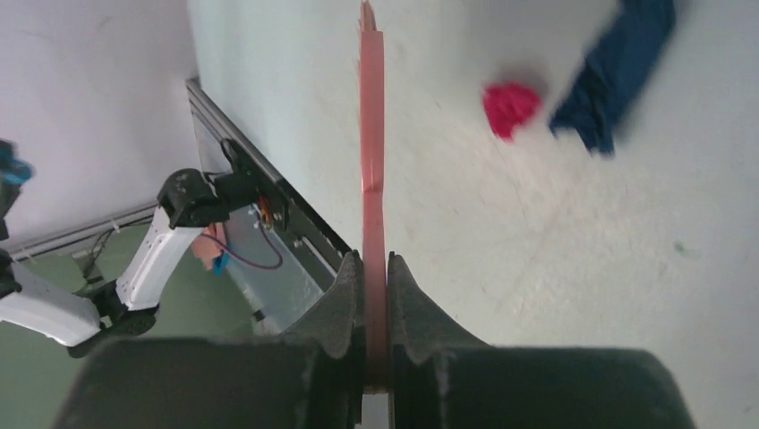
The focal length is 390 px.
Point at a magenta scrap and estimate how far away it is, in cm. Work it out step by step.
Pixel: (511, 106)
Edge pixels: (487, 85), (526, 123)
Apparent size = √((526 - 487)² + (123 - 85)²) = 54 px
True size ≈ 3.7 cm
Depth = focal length · true size / apparent size = 390 · 3.7 / 54 = 26.7 cm
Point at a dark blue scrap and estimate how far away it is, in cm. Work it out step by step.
Pixel: (618, 72)
Edge pixels: (587, 53), (646, 83)
Apparent size = √((646 - 587)² + (83 - 53)²) = 66 px
True size ≈ 3.3 cm
Depth = focal length · true size / apparent size = 390 · 3.3 / 66 = 19.5 cm
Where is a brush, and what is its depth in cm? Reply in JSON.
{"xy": [371, 134], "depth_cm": 15.1}
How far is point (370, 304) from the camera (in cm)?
9.6
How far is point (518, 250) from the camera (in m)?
0.298
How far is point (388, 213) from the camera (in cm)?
41.1
